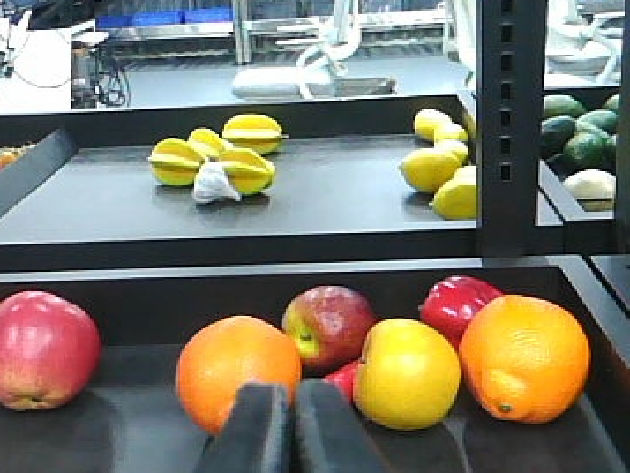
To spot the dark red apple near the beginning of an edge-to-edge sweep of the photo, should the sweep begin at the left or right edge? left
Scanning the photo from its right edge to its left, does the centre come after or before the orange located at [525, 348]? after
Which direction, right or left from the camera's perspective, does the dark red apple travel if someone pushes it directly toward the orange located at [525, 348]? right
